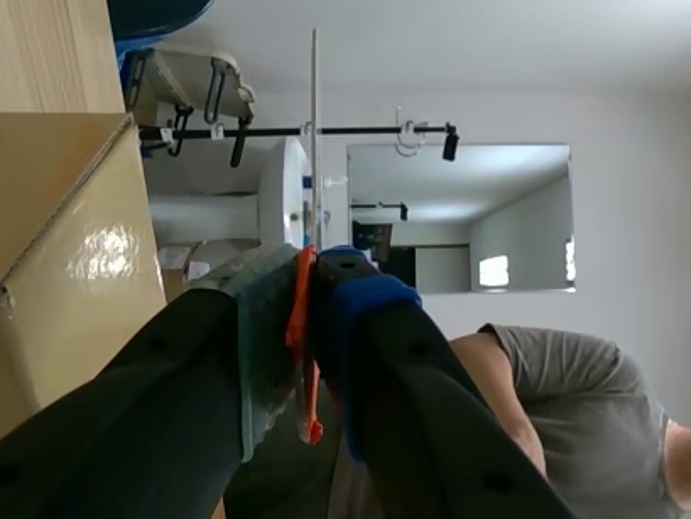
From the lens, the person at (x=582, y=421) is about 38.4 in away.
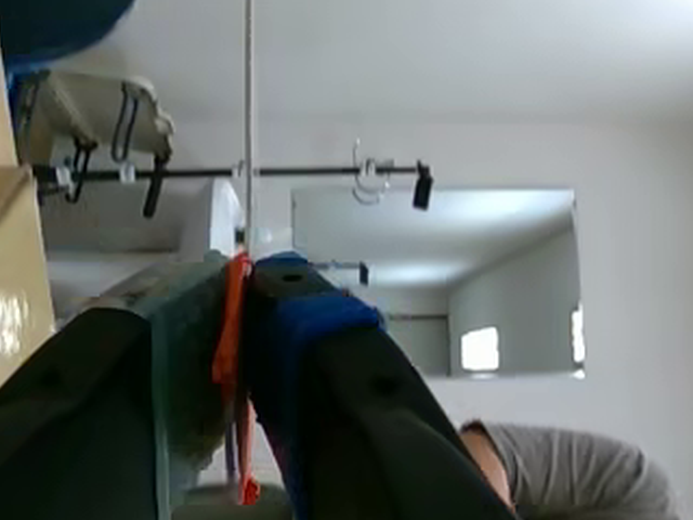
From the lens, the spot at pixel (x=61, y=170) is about 74.3 in away.
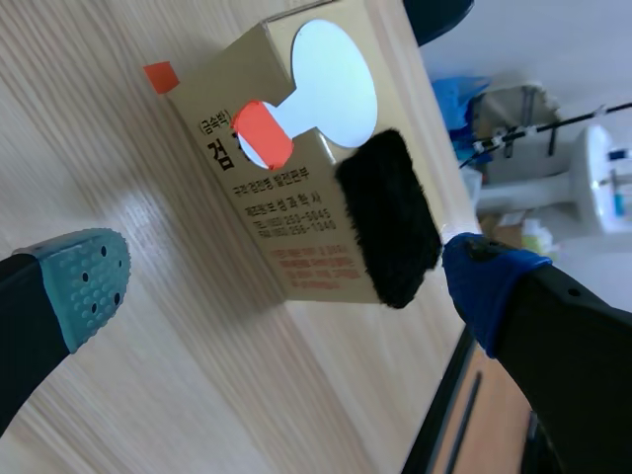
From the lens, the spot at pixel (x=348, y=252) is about 9.3 in away.
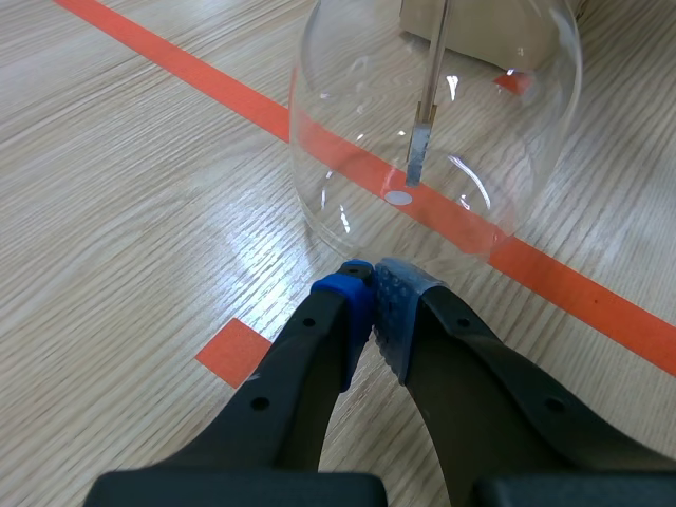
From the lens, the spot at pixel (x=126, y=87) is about 9.0 in away.
